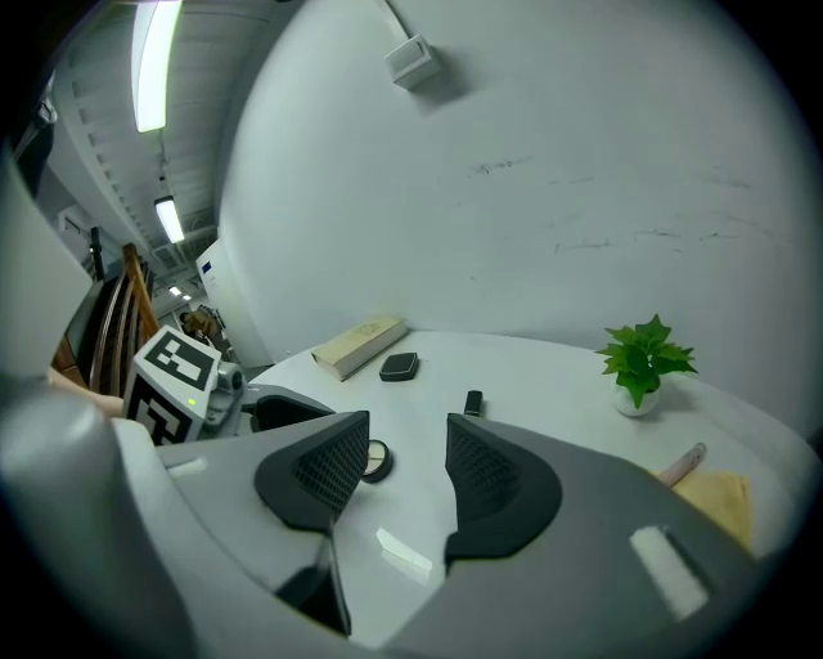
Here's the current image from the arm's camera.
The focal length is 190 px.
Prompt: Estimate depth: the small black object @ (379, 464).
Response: It's about 18.5 cm away.

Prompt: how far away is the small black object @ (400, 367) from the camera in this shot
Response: Close to 35.1 cm.

